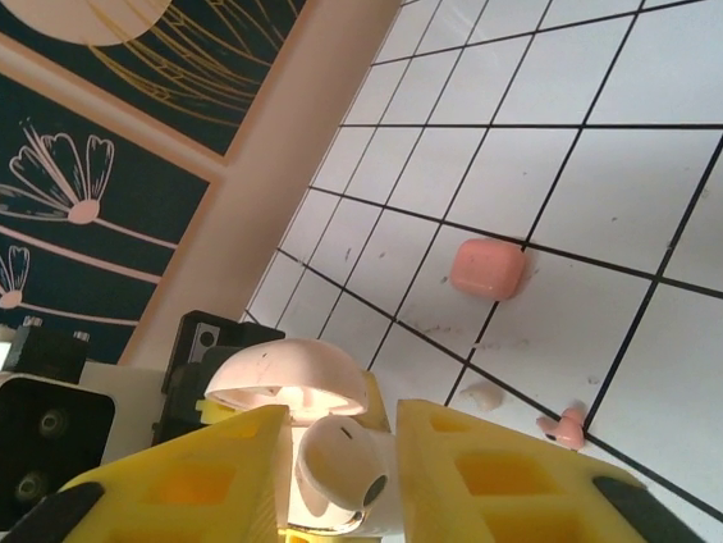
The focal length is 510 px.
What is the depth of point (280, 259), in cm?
70.9
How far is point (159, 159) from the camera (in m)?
0.71
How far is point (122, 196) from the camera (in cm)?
70.2
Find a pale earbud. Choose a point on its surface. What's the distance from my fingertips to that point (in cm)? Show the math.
Where the fingertips would meet: at (342, 427), depth ≈ 9.3 cm
Pale earbud: at (338, 456), depth ≈ 9.6 cm
Ahead = object depth - fingertip depth = 9.6 - 9.3 = 0.3 cm
Right of the fingertips ≈ -0.1 cm
Down from the fingertips ≈ 0.7 cm
Total distance = sqrt(ahead^2 + right^2 + down^2) = sqrt(0.3^2 + (-0.1)^2 + 0.7^2) = 0.8 cm
